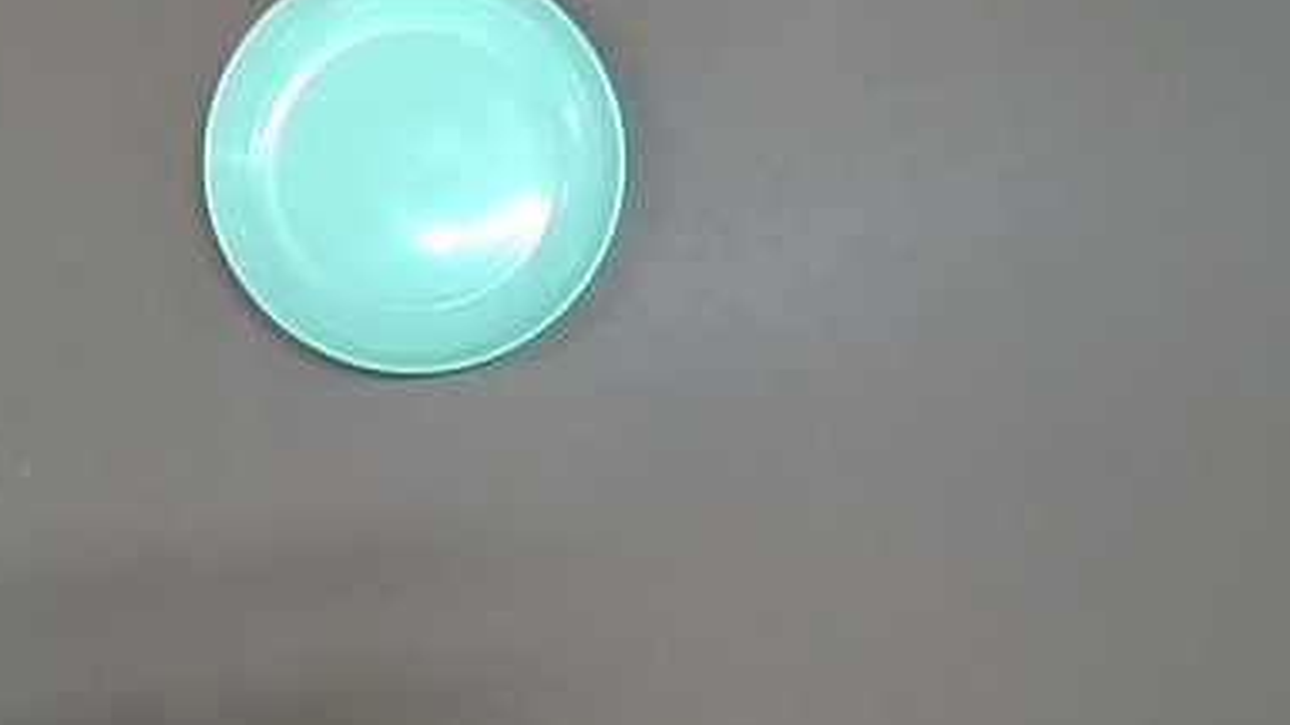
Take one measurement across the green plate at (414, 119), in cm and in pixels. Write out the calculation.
Real size ≈ 19.6 cm
Edge pixels: (206, 162), (623, 162)
Apparent size = 623 - 206 = 417 px
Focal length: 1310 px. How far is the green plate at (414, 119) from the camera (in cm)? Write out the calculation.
Distance = focal length × real size / apparent size = 1310 × 19.6 / 417 = 61.6 cm
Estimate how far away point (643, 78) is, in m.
0.63
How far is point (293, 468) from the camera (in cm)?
63.4
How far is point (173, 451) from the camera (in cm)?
63.5
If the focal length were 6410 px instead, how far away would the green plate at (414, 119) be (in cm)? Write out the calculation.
Distance = focal length × real size / apparent size = 6410 × 19.6 / 417 = 301.3 cm
